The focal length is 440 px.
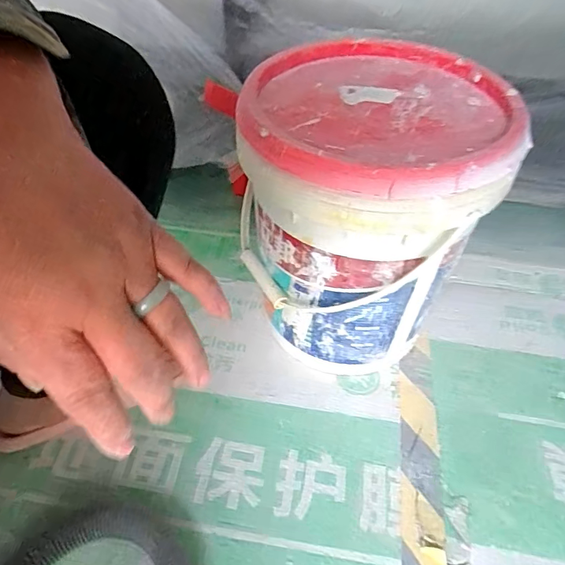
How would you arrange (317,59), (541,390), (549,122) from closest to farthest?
1. (317,59)
2. (541,390)
3. (549,122)

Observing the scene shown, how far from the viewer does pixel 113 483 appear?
52.7cm

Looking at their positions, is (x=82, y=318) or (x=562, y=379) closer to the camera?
(x=82, y=318)

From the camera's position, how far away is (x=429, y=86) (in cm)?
49.5

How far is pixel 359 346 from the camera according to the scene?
57.2 cm

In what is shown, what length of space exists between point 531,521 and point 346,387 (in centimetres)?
26.3

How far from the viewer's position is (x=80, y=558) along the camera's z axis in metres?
0.471

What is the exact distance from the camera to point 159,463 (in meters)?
0.547

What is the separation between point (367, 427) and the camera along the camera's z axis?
0.585 m

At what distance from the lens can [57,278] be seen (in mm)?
167

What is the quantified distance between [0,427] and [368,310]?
48.2 cm

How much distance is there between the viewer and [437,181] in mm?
357

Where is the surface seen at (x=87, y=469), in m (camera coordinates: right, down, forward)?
(-0.242, 0.232, 0.541)

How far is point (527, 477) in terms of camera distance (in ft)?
1.772

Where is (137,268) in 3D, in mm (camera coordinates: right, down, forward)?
(-63, -6, 191)

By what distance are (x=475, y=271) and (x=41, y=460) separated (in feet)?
2.351

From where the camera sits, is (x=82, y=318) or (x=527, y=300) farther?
(x=527, y=300)

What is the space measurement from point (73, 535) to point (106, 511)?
0.121 ft

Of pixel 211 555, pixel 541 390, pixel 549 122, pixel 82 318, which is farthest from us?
pixel 549 122

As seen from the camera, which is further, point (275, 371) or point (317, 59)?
point (275, 371)

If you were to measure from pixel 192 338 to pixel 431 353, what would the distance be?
0.522m

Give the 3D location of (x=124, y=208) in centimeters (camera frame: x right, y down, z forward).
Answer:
(-7.1, -3.4, 19.7)

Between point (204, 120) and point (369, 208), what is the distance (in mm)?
519
